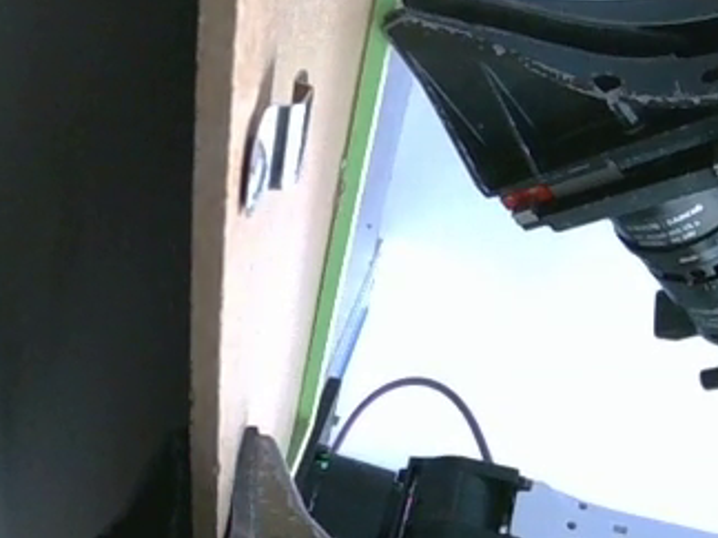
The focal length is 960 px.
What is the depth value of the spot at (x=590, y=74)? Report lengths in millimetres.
355
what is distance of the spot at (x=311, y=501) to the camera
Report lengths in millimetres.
655
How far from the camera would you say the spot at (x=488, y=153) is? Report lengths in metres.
0.389
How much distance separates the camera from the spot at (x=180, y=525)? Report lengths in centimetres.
10.3
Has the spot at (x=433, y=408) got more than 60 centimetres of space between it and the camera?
Yes
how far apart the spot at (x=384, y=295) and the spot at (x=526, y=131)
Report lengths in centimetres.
58.1
